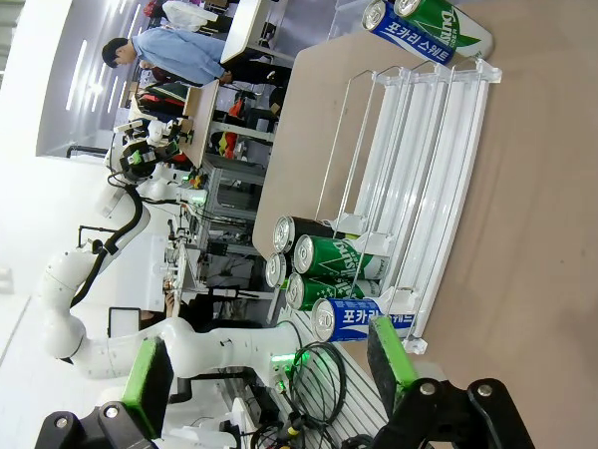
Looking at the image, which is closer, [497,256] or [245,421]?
[497,256]

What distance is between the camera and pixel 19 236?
3461 mm

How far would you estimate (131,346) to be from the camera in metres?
0.829

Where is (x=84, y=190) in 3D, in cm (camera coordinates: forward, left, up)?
(372.8, 252.8, 42.3)

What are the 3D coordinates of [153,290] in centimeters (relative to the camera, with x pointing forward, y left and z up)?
(278.6, 119.8, -54.3)

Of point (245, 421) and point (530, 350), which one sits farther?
point (245, 421)

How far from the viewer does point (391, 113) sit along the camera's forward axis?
1.859ft

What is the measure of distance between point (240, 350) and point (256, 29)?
61.00 inches

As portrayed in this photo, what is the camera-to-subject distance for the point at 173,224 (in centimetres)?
344.4

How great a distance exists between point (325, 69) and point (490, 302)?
65.8 centimetres

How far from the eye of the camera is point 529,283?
32.6 cm

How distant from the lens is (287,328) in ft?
3.542

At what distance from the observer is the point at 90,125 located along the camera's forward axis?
223.39 inches

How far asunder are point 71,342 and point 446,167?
896 mm

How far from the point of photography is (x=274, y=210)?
3.167ft

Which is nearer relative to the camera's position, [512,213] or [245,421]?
[512,213]

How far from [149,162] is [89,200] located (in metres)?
3.641

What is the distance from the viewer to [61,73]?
3.597 meters

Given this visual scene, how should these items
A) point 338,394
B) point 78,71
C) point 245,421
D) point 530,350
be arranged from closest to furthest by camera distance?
point 530,350, point 338,394, point 245,421, point 78,71

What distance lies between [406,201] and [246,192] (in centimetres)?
264.1

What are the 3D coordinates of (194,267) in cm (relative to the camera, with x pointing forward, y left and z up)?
(327.3, 97.6, -40.3)

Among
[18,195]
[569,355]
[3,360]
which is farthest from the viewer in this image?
[18,195]

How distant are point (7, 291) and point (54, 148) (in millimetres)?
2023
